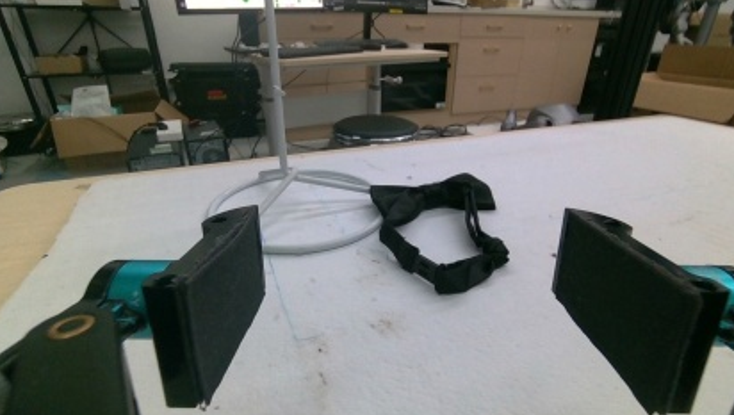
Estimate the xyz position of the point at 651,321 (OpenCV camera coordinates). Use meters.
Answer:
(0.050, 0.020, 0.066)

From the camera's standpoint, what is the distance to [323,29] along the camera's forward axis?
92.33 inches

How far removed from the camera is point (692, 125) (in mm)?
555

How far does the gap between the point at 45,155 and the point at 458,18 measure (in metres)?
2.783

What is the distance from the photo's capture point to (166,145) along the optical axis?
1.390 m

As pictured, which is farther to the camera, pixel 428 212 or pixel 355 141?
pixel 355 141

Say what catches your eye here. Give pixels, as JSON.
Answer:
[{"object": "bow tie", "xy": [442, 230]}]

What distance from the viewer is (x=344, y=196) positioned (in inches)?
12.74

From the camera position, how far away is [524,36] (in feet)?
9.645

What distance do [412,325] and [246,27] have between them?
1.731 metres

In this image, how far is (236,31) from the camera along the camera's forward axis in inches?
111.43

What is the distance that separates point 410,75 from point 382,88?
25.2cm

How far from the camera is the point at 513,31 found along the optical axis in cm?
288.0

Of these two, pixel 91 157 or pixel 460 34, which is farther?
pixel 460 34

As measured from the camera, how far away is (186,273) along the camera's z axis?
0.065 metres

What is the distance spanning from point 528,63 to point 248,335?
340.4 cm

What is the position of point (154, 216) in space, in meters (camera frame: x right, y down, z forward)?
(-0.160, 0.007, 0.291)

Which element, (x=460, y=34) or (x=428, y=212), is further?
(x=460, y=34)
